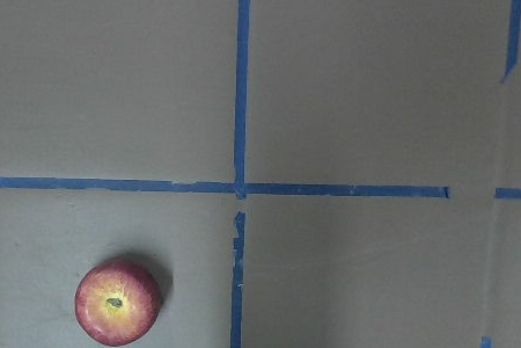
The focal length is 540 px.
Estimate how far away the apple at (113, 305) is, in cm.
45.8
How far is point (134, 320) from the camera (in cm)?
45.0
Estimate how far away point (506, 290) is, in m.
0.507
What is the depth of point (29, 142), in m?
0.495
